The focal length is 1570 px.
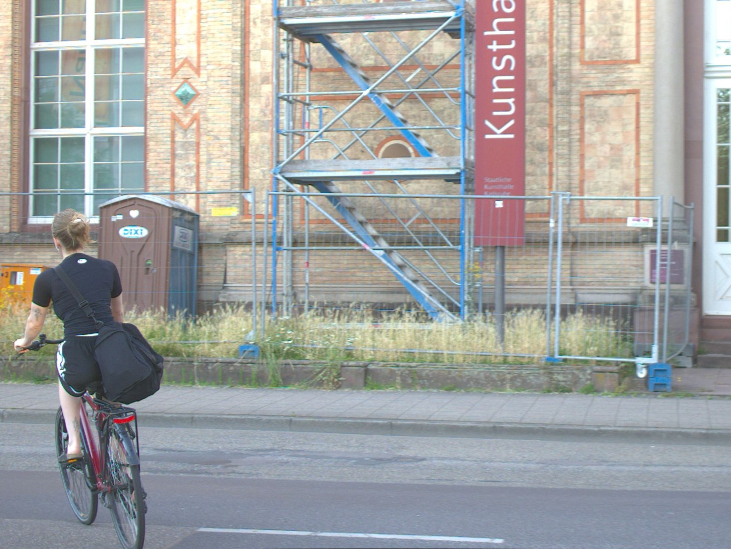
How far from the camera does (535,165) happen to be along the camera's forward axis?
21712mm

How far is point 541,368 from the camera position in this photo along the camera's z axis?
57.6 feet

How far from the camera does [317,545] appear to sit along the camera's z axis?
8.52 meters

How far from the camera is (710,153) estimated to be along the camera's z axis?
21.4m

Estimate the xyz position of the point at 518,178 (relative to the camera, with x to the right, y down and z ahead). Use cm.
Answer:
(182, -114, 1860)

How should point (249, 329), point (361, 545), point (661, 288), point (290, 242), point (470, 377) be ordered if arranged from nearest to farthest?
point (361, 545)
point (470, 377)
point (249, 329)
point (661, 288)
point (290, 242)

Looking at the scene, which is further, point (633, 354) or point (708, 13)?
point (708, 13)

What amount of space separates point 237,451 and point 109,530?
4.94 metres

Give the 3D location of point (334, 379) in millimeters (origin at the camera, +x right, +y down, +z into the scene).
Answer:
(-353, 1196, 18047)

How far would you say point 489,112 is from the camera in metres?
21.1

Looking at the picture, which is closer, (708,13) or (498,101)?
(498,101)

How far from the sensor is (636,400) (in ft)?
55.4

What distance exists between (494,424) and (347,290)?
771 centimetres

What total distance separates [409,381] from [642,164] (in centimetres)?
569

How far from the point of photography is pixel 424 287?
69.2ft

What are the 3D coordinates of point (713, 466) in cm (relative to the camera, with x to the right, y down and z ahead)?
(286, 157, 1281)

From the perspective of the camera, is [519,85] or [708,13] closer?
[519,85]

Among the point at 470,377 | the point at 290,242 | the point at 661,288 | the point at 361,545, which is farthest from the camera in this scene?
the point at 290,242

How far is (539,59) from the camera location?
1852 cm

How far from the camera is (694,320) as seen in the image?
20727 mm

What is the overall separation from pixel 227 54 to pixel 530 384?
28.7 ft

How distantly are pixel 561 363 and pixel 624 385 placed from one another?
30.7 inches

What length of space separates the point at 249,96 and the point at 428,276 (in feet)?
12.3
